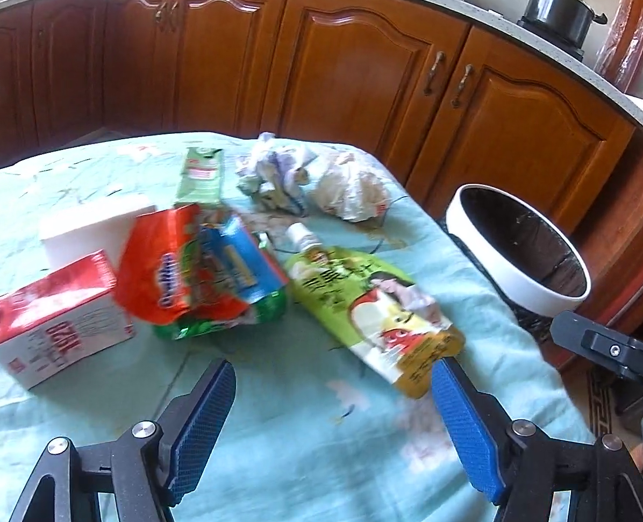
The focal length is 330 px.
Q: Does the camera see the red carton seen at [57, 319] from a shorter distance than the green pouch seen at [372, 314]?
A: Yes
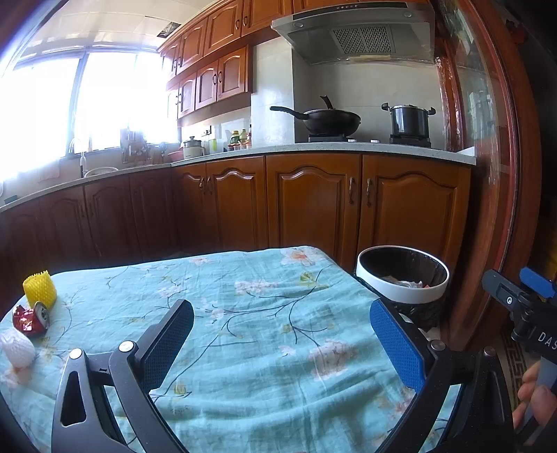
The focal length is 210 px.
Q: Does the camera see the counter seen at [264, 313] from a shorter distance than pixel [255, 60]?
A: Yes
